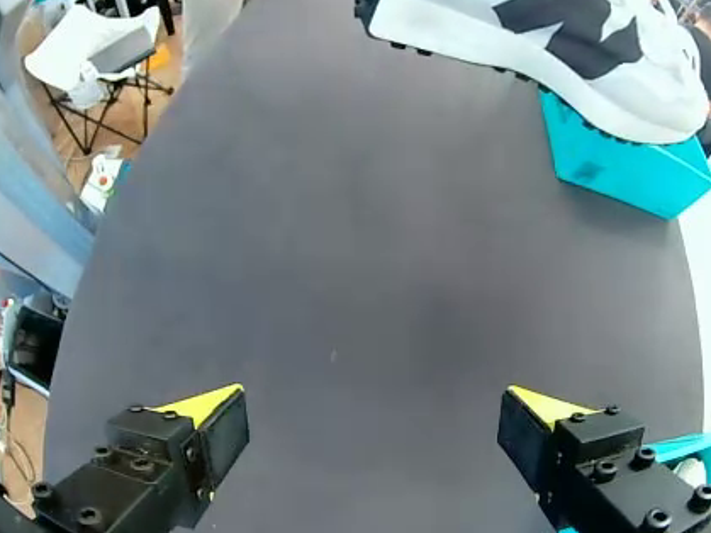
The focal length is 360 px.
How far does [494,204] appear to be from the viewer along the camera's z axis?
0.458 meters

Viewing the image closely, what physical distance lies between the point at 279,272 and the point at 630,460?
375mm

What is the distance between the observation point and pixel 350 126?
0.490 m

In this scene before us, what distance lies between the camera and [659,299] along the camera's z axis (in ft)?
1.388

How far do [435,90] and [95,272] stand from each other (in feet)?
1.918

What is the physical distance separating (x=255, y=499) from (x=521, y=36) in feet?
1.462

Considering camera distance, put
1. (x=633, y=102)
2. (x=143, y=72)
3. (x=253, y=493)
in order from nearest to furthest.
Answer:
(x=633, y=102) < (x=253, y=493) < (x=143, y=72)

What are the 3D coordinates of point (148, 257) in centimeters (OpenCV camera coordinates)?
(-25.7, -1.1, 38.9)

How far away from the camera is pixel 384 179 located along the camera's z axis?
45.8 centimetres

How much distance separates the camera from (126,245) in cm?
39.3

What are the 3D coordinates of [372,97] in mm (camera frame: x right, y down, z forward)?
(24, -267, 520)

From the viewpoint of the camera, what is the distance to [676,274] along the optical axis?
44.6 cm

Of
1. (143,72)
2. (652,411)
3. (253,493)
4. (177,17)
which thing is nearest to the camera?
(253,493)

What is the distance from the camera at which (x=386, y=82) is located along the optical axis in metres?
0.539

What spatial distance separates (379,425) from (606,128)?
0.333m

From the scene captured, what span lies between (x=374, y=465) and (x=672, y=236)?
65.7 cm

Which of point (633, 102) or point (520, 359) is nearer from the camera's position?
point (633, 102)

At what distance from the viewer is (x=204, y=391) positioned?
0.338m

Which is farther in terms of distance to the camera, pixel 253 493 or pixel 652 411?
pixel 652 411

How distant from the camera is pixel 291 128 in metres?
0.482

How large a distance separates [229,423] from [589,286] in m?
0.488

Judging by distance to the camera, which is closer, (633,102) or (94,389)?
(633,102)

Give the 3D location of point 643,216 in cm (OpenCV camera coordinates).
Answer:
(51.8, -9.0, 48.6)
